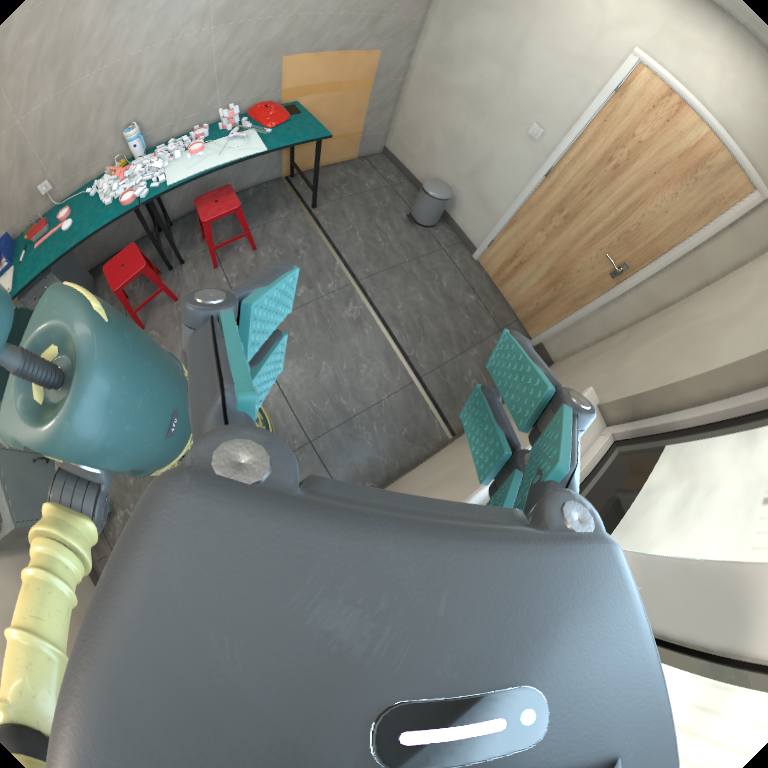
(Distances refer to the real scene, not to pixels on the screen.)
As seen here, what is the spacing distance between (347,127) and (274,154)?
0.66m

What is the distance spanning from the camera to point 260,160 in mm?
1951

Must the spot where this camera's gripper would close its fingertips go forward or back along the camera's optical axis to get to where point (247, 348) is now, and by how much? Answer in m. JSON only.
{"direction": "back", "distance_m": 0.042}

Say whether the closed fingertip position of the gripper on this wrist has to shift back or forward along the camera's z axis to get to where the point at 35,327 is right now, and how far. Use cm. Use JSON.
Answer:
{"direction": "forward", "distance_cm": 16.9}

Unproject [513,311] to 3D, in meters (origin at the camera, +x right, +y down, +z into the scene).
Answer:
(1.045, -0.585, 2.366)

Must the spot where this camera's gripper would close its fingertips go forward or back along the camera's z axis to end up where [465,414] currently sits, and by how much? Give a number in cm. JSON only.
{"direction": "forward", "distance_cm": 2.0}

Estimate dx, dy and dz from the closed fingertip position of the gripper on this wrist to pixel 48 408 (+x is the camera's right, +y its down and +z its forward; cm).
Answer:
(-55.7, 5.1, 18.1)

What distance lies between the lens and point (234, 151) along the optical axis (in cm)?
132.9

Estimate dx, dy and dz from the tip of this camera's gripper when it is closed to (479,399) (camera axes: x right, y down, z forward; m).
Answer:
(0.041, 0.017, 0.010)

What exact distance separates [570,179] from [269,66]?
6.567ft

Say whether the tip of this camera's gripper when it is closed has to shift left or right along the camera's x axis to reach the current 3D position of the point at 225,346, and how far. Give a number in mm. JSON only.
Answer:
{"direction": "left", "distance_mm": 35}

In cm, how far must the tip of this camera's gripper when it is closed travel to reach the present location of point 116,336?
52.3

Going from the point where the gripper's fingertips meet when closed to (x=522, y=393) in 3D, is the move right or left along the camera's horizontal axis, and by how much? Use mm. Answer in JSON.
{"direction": "right", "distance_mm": 48}

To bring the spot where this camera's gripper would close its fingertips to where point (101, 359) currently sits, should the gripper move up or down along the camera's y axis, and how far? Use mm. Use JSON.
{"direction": "up", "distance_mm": 27}

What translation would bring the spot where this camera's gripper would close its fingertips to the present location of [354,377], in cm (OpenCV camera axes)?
(-18.4, -3.0, 182.4)

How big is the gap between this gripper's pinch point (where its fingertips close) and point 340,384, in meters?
1.81

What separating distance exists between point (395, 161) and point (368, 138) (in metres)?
0.35

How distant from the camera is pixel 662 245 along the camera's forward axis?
42.42 inches

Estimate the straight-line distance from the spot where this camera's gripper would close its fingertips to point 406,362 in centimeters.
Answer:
193.2

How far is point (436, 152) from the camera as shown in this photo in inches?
81.12
